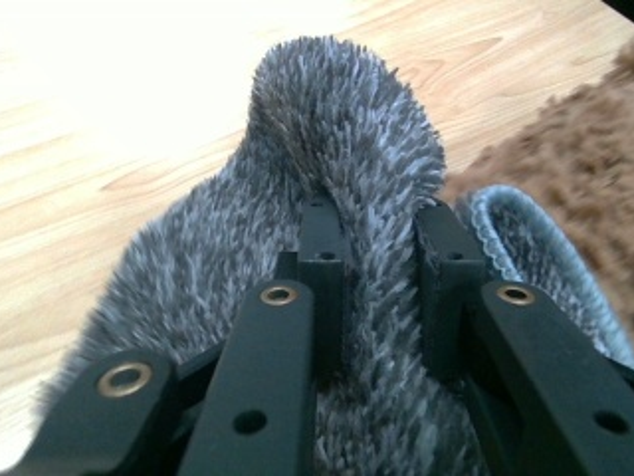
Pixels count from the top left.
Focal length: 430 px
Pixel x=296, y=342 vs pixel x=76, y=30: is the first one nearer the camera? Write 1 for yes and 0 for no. 1
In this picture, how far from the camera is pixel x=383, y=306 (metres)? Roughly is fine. 0.09 m
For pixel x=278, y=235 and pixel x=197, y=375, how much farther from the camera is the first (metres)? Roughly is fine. 0.06 m
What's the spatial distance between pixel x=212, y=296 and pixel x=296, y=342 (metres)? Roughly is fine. 0.06 m
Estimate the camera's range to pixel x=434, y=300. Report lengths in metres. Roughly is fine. 0.08 m
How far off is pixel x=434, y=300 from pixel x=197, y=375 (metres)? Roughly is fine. 0.05 m
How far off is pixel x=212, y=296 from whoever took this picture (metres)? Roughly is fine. 0.12 m
